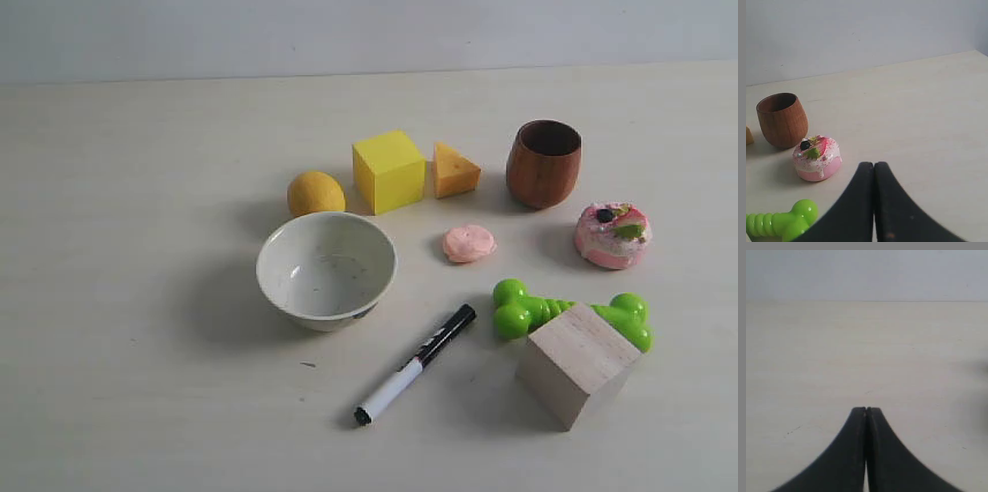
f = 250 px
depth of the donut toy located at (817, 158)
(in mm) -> 342 millimeters
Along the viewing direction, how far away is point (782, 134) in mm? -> 402 millimeters
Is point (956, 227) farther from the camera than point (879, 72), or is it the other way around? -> point (879, 72)
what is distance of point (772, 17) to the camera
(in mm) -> 583 millimeters
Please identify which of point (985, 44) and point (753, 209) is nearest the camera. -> point (753, 209)
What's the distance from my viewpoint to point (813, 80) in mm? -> 660 millimeters
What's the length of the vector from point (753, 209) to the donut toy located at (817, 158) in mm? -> 104 millimeters
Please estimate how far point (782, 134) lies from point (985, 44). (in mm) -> 617 millimeters
